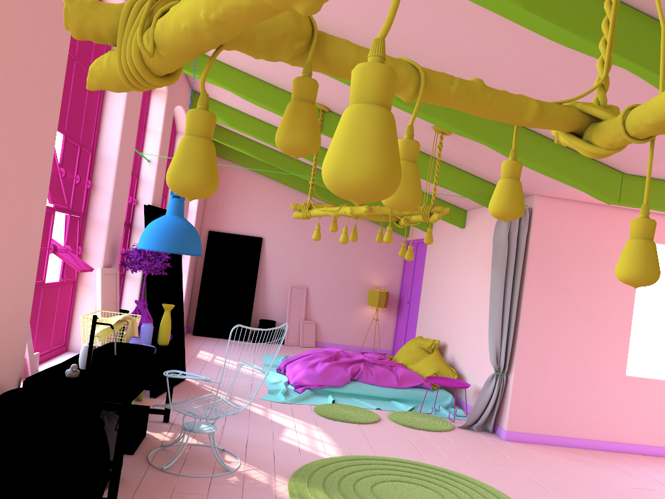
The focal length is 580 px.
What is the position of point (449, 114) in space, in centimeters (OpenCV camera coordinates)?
(101, -122, 498)

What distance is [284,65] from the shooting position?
6.00 metres

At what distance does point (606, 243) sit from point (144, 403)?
5.68 m

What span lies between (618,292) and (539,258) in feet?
3.57

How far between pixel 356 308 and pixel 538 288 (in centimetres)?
619

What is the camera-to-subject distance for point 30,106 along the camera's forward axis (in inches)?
127

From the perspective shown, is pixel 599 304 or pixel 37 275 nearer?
pixel 37 275

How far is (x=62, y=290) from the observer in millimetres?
4807

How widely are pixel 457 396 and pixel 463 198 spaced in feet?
9.56

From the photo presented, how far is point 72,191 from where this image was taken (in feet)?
15.4

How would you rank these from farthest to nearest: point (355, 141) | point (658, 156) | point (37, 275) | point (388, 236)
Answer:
point (388, 236) > point (658, 156) > point (37, 275) > point (355, 141)

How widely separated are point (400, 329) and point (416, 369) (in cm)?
370

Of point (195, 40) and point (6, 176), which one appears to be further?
point (6, 176)

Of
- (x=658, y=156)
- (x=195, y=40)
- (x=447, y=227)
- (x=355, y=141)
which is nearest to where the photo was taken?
(x=355, y=141)

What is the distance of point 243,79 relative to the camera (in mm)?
6769

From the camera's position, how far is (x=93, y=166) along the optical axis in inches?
202

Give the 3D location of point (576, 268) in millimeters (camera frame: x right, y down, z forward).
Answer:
(2924, 142, 6905)

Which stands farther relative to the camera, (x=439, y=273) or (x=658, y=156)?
(x=439, y=273)

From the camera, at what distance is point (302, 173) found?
421 inches

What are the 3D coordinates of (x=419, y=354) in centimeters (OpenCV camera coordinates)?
(138, 155, 907)

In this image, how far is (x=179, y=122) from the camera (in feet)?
28.6

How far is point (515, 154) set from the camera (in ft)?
5.45

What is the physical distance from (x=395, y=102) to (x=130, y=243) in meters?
3.71
